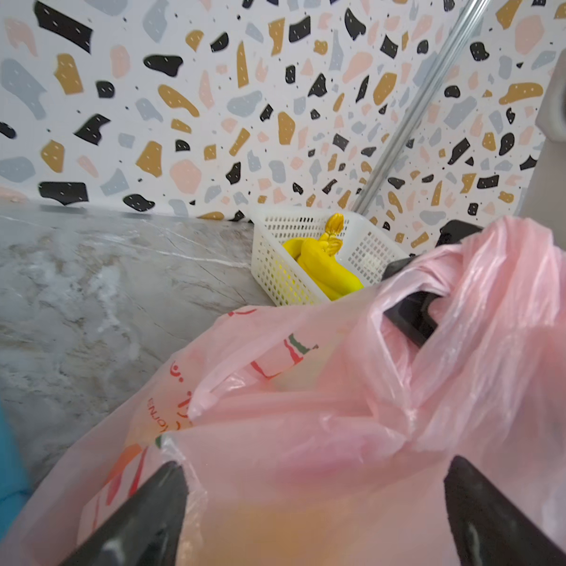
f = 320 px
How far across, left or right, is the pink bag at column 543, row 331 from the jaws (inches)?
2.5 in to the right or so.
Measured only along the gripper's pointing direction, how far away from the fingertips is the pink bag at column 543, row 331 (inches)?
Approx. 0.5 in.
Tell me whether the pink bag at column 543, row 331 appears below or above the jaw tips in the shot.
The pink bag at column 543, row 331 appears above the jaw tips in the shot.
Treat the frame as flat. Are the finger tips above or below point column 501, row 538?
In the frame, the finger tips are above point column 501, row 538.
